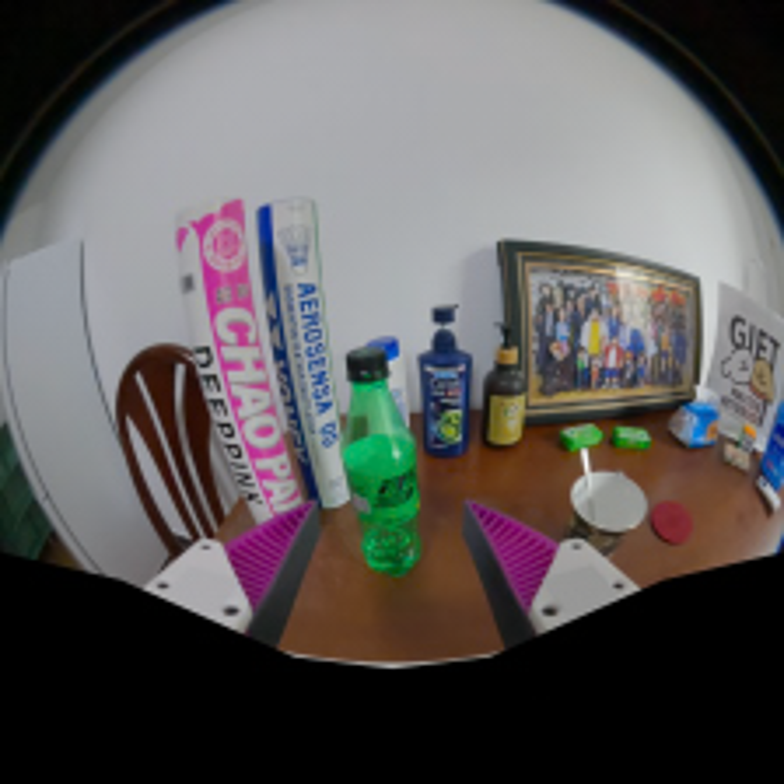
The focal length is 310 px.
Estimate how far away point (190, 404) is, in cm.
54.2
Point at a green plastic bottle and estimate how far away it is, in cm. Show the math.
Location: (379, 453)
Edge pixels: (344, 464), (414, 459)
Span in pixels = sqrt((414 - 344)^2 + (464 - 459)^2) = 70 px
Real span: about 5.6 cm
Depth = focal length * real span / span in pixels = 310 * 5.6 / 70 = 24.8 cm
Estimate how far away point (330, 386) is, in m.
0.358
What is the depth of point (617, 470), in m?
0.393
